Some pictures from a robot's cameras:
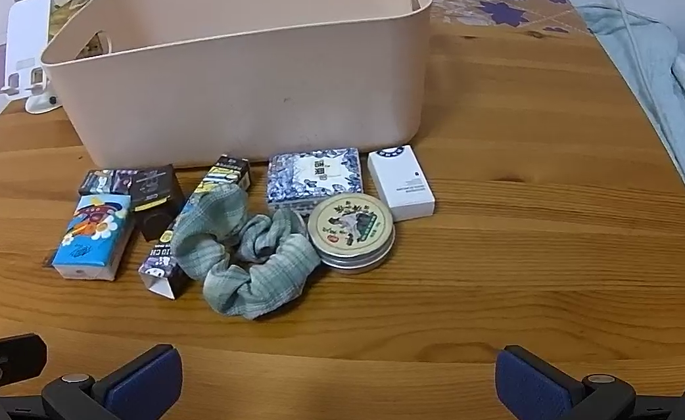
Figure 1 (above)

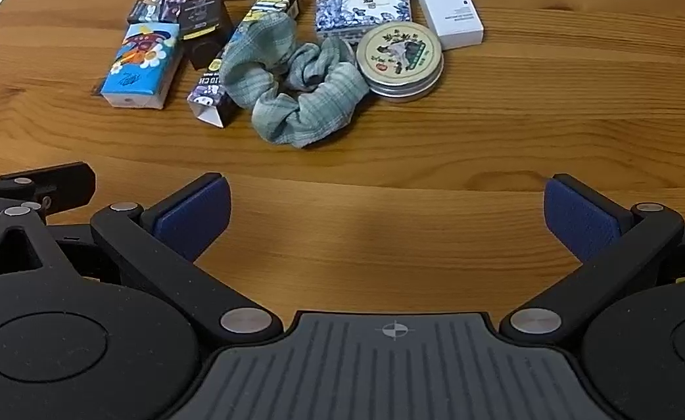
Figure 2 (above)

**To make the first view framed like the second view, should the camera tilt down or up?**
down

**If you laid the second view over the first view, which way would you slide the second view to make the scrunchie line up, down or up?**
down

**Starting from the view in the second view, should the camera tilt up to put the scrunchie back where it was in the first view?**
yes

